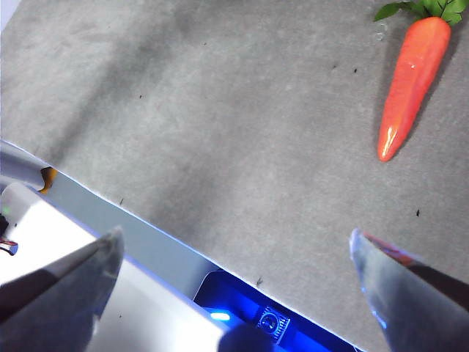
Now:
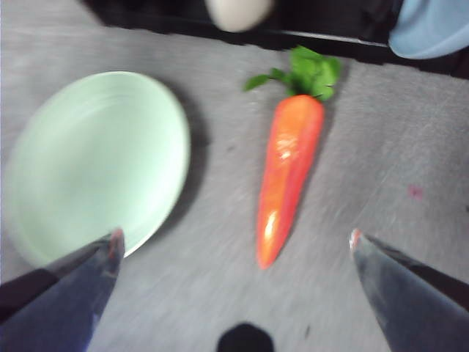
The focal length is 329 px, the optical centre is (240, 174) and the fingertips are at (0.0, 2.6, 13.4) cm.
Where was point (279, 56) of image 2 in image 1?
out of view
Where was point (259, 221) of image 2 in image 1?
[382, 123]
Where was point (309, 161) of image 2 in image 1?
[433, 76]
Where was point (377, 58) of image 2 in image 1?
out of view
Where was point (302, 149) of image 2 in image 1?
[429, 62]
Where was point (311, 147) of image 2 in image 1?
[437, 62]
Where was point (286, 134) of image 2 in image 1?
[415, 49]
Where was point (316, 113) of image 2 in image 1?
[445, 32]
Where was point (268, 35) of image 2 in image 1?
out of view
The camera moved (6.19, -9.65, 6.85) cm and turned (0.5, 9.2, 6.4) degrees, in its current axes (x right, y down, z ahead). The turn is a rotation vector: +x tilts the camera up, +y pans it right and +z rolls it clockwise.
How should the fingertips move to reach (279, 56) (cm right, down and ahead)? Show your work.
Same point in image 1: out of view, so can't triangulate
Estimated depth ≈ 32.4 cm
Right of the camera = (x − centre x) × depth / focal length = (279 − 240) × 32.4 / 329 = 3.8 cm
Down from the camera = (y − centre y) × depth / focal length = (56 − 174) × 32.4 / 329 = -11.6 cm
From the fingertips = (right, down, depth) − fingertips = (3.8, -11.6, 32.4) − (0.0, 2.6, 13.4) = (3.8, -14.2, 19.0) cm
Between the fingers? no
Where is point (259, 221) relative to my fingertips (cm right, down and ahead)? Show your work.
Same point in image 1: (382, 123)
Lens distortion: small
With the camera's turn undone = (382, 123) rotated by (-0.5, -9.2, -6.4) degrees = (317, 117)
Disparity in y = 117 − 221 = -104 px
Pixels from centre = 117 − 174 = -57 px
Depth = (focal length × move down − pixels from centre × move ahead) / disparity = (329 × (-9.65) − (-57) × 6.85) / (-104) = (-3174.85 − (-390.45)) / (-104) = -2784.4 / (-104) = 26.8 cm
Right of the camera = (x − centre x) × depth / focal length = (259 − 240) × 26.8 / 329 = 1.5 cm
Down from the camera = (y − centre y) × depth / focal length = (221 − 174) × 26.8 / 329 = 3.8 cm
From the fingertips = (right, down, depth) − fingertips = (1.5, 3.8, 26.8) − (0.0, 2.6, 13.4) = (1.5, 1.2, 13.4) cm
Between the fingers? no
